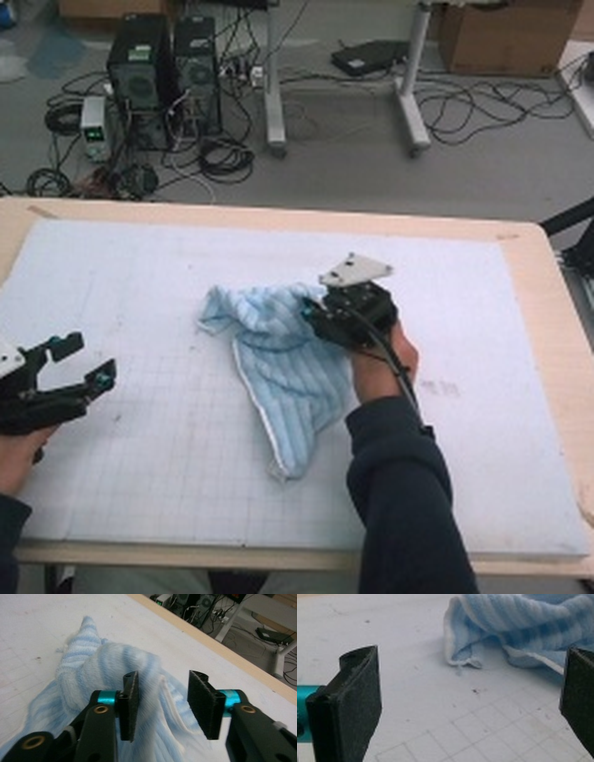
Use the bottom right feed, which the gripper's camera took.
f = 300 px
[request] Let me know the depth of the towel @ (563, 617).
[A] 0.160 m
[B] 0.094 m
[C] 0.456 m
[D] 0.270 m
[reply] [D] 0.270 m
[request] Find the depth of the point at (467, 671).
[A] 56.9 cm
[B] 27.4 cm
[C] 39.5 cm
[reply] [B] 27.4 cm
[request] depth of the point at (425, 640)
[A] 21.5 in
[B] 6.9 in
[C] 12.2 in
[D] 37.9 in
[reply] [C] 12.2 in
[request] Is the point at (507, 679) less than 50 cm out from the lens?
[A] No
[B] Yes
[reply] [B] Yes
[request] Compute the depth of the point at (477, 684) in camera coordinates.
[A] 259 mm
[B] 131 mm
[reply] [A] 259 mm
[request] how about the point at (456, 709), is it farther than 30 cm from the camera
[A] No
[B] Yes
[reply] [A] No
